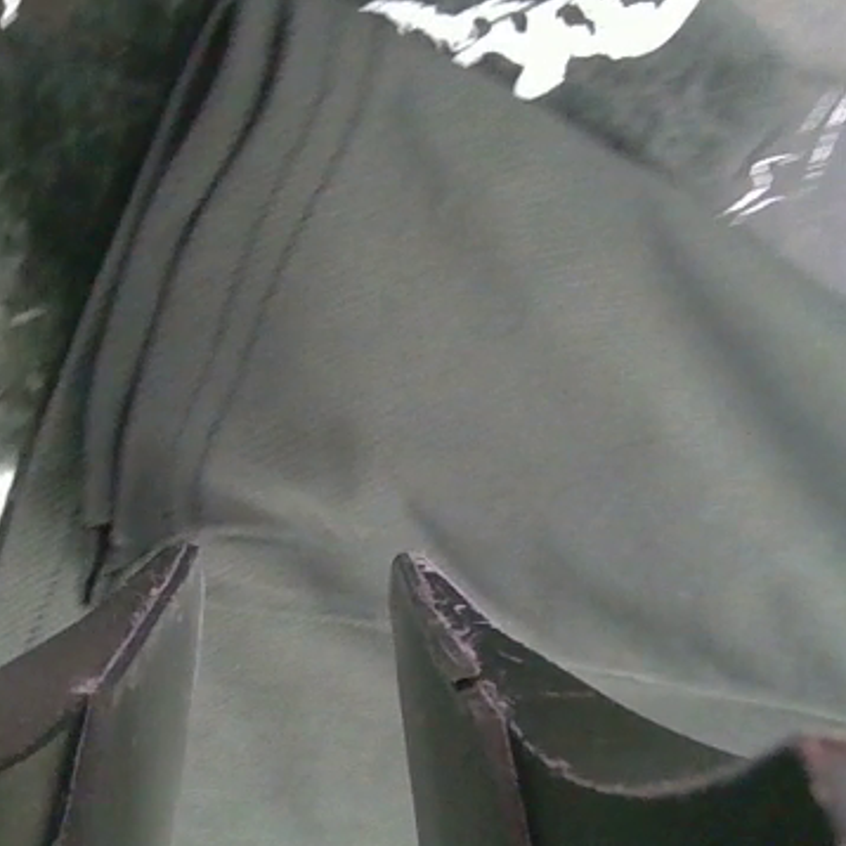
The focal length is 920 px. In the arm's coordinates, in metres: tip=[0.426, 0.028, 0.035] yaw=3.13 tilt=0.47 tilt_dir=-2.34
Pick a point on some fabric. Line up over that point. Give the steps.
Fabric: at (400, 315)
Where the gripper would land: (253, 497)
Gap right in the image ≈ 0.027 m
Gap up in the image ≈ 0.033 m
Image right, in the arm's axes = (cos(yaw), sin(yaw)) = (cos(3.13), sin(3.13)) = (-1.000, 0.012)
Image up, in the arm's axes = (-sin(yaw), cos(yaw)) = (-0.012, -1.000)
Move = gap right * image right + gap up * image up = 0.027 * (-1.000, 0.012) + 0.033 * (-0.012, -1.000) = (-0.027, -0.033) m
Target = tip + move = (0.426, 0.028) + (-0.027, -0.033) = (0.399, -0.005) m
Length of the move = sqrt((-0.027)^2 + (-0.033)^2) = 0.043 m
Lined up already (within 0.02 m)? 0.043 >= 0.02, so no
